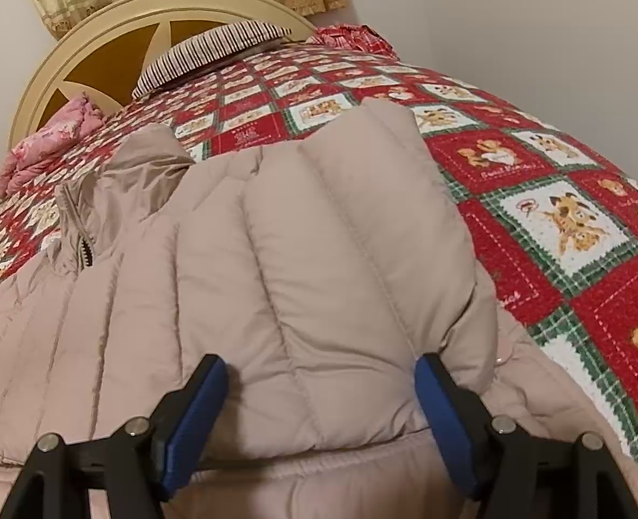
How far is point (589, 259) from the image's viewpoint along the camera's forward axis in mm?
140

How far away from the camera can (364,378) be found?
10.5 cm

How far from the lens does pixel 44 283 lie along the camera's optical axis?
233 mm

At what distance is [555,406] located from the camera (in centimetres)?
9.2

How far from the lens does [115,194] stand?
250 millimetres

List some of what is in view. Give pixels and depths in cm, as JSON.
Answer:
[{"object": "striped pillow", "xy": [213, 50], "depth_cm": 99.1}, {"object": "pink cloth", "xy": [50, 142], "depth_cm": 90.9}, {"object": "beige quilted puffer jacket", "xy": [306, 272], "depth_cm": 12.8}, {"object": "cream round headboard", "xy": [110, 29], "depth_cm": 102.2}]

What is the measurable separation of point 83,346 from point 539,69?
145.1 centimetres

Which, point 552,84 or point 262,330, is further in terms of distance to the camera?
point 552,84

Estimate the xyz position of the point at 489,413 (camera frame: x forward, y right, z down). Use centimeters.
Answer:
(7.3, 4.5, 4.0)

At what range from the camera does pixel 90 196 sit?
0.804 ft

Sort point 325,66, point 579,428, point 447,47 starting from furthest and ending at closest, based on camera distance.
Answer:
point 447,47 > point 325,66 > point 579,428

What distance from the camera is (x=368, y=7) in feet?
4.258

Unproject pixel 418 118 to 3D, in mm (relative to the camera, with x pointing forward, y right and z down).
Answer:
(306, 100, -143)

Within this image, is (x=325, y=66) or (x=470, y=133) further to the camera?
(x=325, y=66)

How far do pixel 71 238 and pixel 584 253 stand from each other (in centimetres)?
38.6

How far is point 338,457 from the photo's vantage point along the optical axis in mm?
97

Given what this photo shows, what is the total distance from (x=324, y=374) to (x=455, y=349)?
4.6 centimetres

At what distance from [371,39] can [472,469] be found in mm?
1453
